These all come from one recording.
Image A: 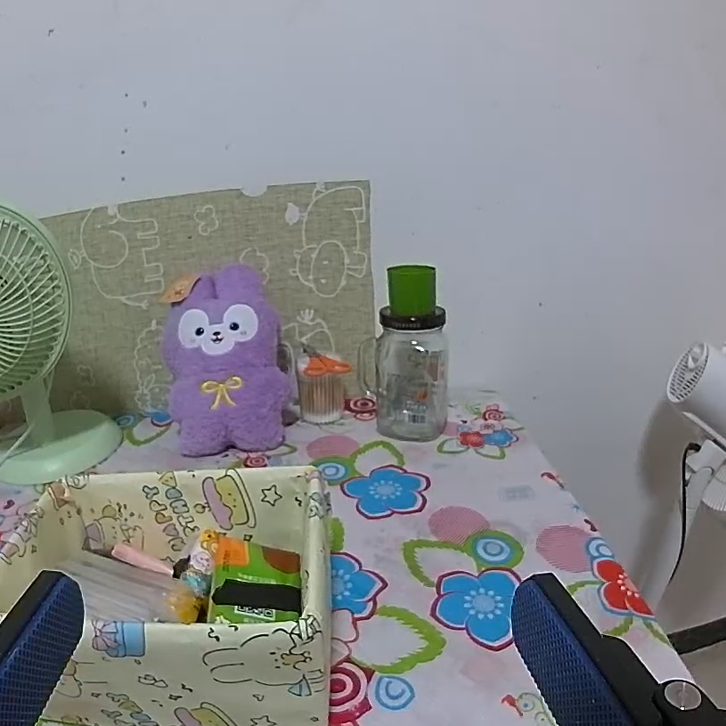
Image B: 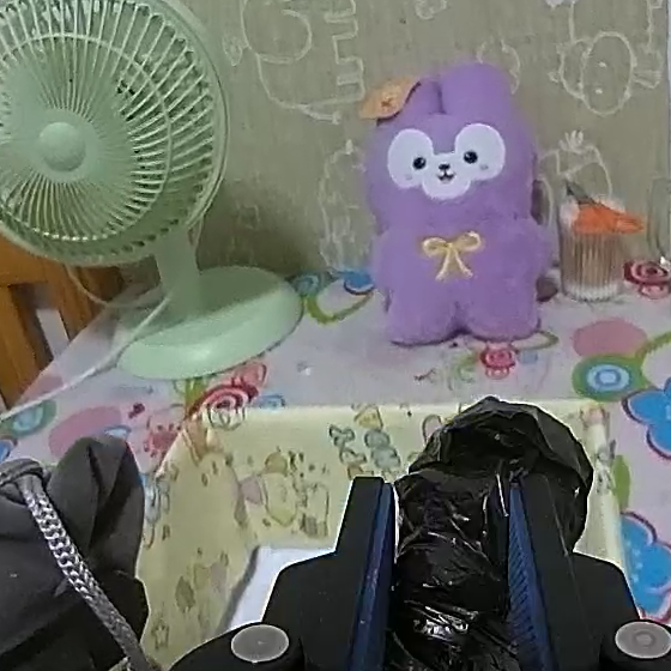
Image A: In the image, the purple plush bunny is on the left.
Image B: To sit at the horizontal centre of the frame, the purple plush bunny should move left.
